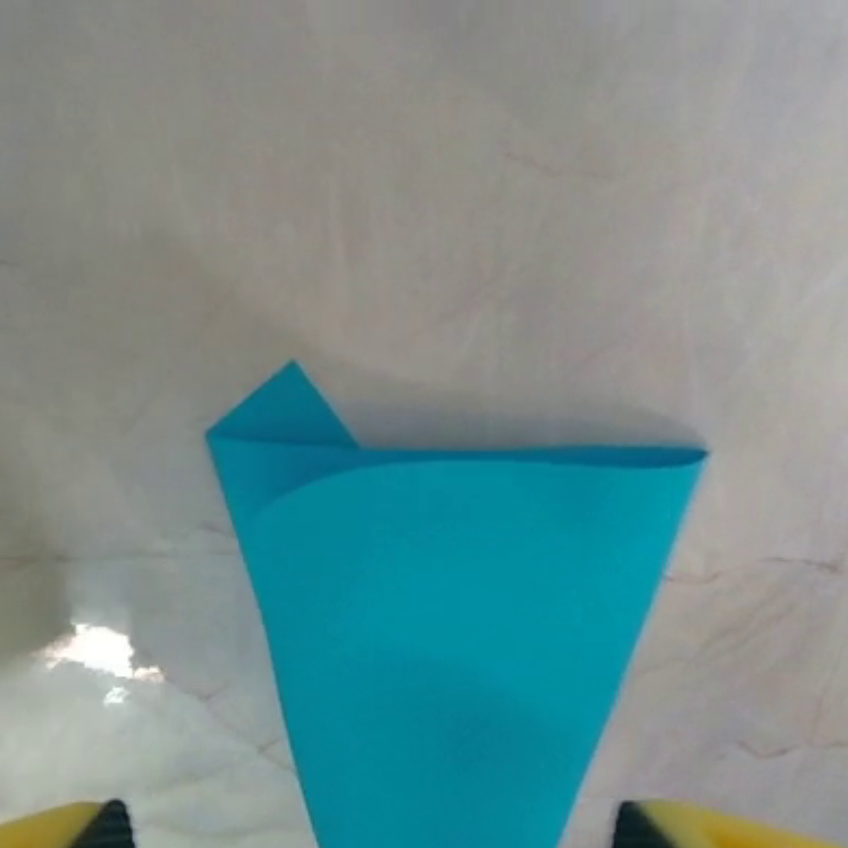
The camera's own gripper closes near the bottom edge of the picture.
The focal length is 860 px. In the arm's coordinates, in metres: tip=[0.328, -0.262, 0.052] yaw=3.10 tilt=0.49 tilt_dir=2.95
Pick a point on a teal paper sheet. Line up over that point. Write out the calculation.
Teal paper sheet: at (454, 597)
Going straight down, the gripper lands at: (254, 667)
Error right in the image ≈ 0.029 m
Error up in the image ≈ 0.006 m
Image right, in the arm's axes = (cos(yaw), sin(yaw)) = (cos(3.10), sin(3.10)) = (-0.999, 0.042)
Image up, in the arm's axes = (-sin(yaw), cos(yaw)) = (-0.042, -0.999)
Move = error right * image right + error up * image up = 0.029 * (-0.999, 0.042) + 0.006 * (-0.042, -0.999) = (-0.029, -0.005) m
Target = tip + move = (0.328, -0.262) + (-0.029, -0.005) = (0.299, -0.267) m
Length of the move = sqrt((-0.029)^2 + (-0.005)^2) = 0.029 m
Lined up before moving (within 0.02 m)? 0.029 >= 0.02, so no
